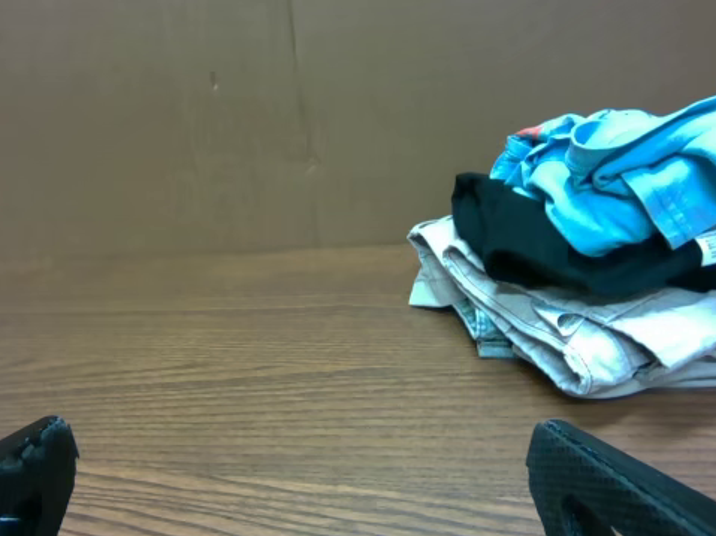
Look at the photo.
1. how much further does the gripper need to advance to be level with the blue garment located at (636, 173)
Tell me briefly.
Looks like 22.6 cm.
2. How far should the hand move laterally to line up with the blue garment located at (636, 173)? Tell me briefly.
Looks like 20.7 cm right.
